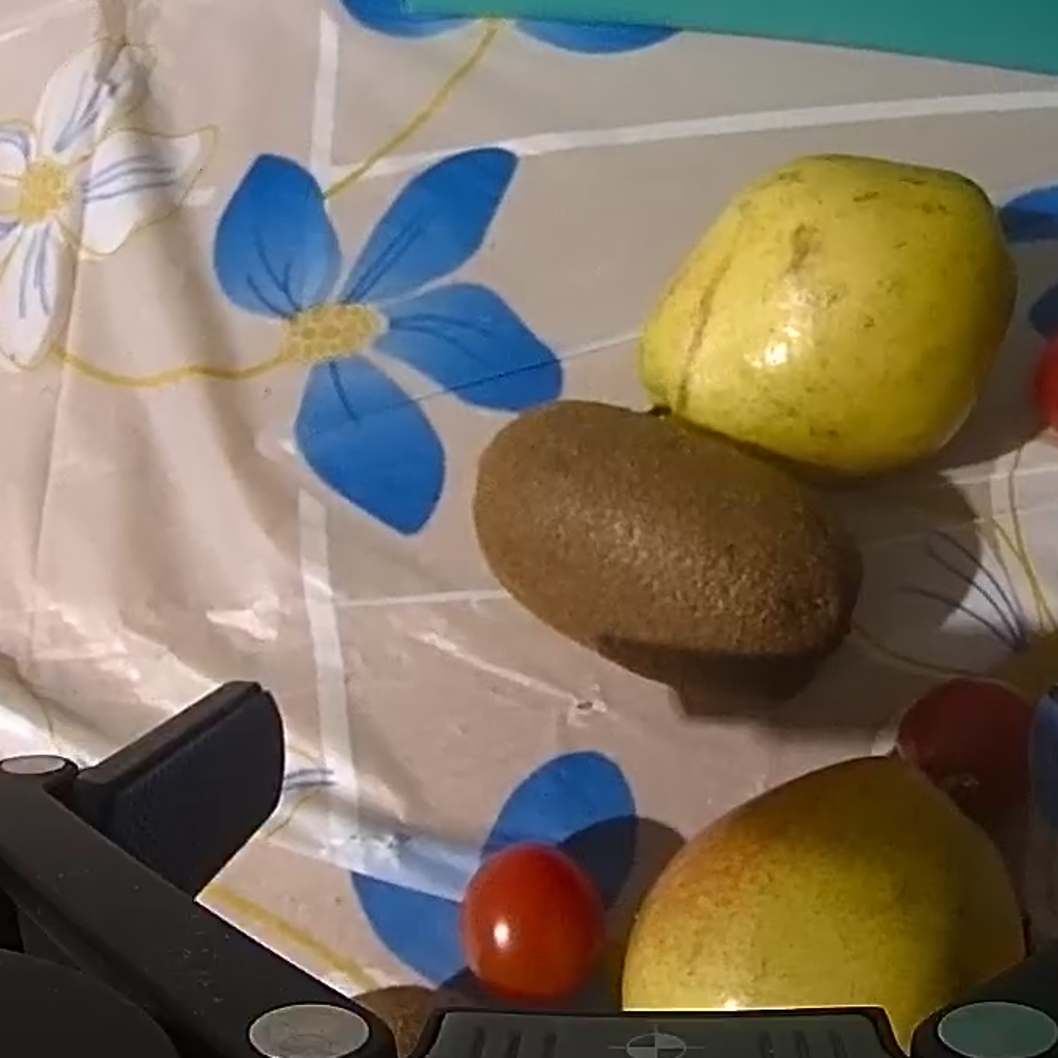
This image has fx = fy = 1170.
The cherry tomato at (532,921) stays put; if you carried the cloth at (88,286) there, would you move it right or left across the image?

Right.

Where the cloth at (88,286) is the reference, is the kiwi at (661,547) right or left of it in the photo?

Right.

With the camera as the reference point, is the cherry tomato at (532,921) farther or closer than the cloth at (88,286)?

Closer.

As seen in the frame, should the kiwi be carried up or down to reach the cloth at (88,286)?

Up.

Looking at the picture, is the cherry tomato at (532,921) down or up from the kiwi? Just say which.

Down.

